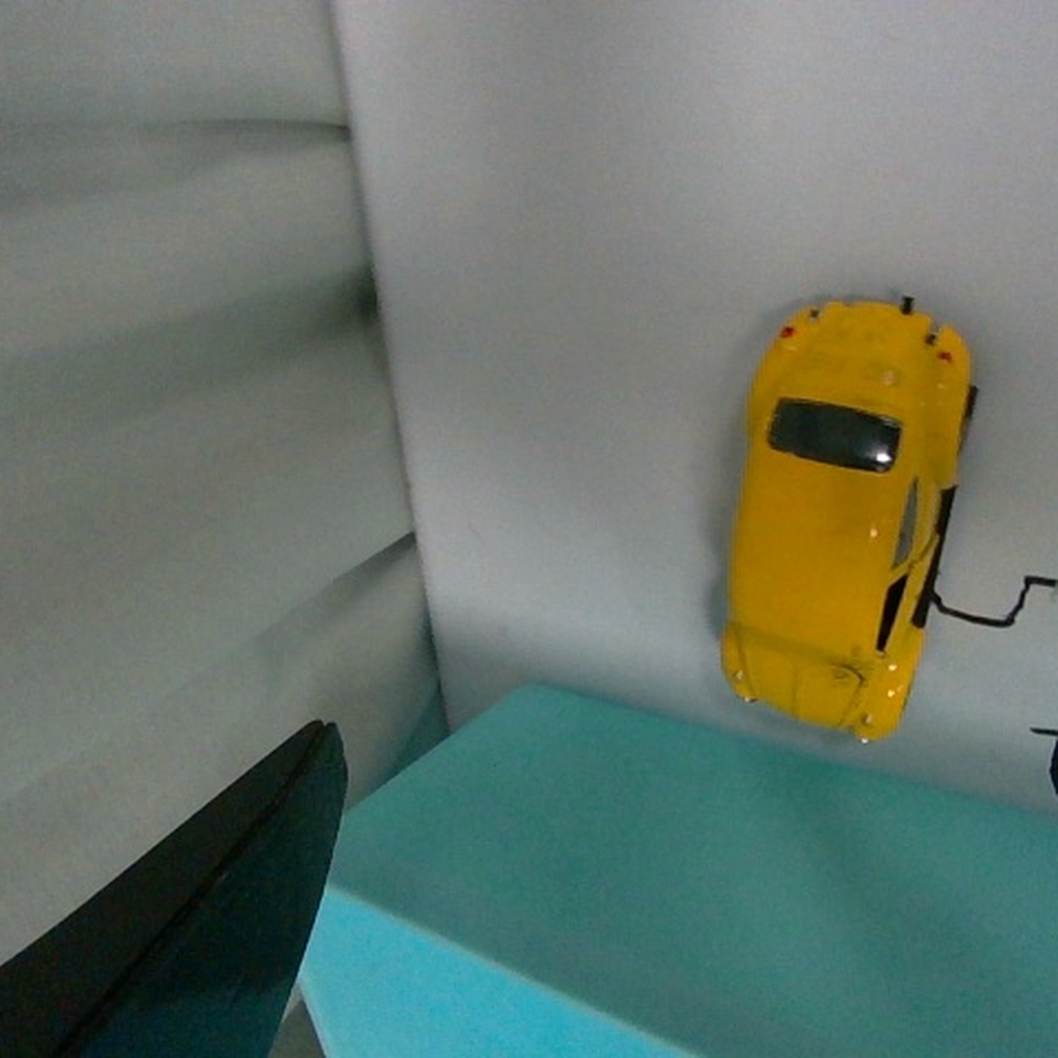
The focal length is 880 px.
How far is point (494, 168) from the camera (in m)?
0.230
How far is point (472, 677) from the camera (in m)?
0.320
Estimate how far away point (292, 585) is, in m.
0.253
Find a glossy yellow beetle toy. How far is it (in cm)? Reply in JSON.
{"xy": [862, 395], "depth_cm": 17.8}
